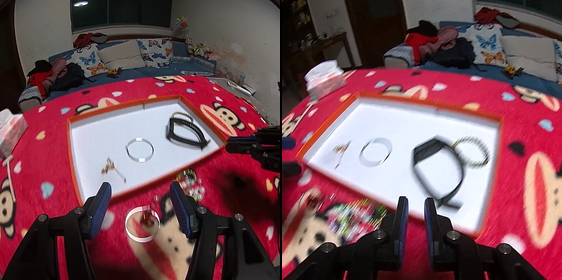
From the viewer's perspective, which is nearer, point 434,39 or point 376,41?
point 434,39

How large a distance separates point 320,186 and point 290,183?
0.08 m

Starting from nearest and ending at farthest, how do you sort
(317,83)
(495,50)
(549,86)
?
(317,83) → (549,86) → (495,50)

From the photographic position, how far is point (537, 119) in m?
0.28

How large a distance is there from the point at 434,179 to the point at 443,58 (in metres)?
1.32

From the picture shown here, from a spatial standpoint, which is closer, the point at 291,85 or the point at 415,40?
the point at 415,40

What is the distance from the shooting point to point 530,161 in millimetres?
221

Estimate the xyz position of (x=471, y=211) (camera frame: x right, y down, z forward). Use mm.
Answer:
(59, 83, 181)

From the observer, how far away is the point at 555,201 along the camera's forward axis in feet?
0.55

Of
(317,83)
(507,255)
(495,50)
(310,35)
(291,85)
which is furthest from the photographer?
(291,85)

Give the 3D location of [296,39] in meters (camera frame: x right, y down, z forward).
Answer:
(-2.853, -2.491, 2.612)

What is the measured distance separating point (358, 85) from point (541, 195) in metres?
0.52

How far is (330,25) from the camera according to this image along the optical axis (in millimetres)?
1922

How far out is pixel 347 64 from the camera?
2.41m

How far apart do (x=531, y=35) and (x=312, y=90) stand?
185.3 cm

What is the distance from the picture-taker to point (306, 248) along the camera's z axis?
0.490 ft

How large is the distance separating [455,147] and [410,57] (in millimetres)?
1209

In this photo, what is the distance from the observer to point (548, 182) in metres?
0.19

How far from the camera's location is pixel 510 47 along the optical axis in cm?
128.0

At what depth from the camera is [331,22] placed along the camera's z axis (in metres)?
1.88

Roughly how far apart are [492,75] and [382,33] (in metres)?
1.68

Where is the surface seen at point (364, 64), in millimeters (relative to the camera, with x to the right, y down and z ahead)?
(-865, -1193, 2345)

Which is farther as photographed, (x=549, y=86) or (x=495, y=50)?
(x=495, y=50)
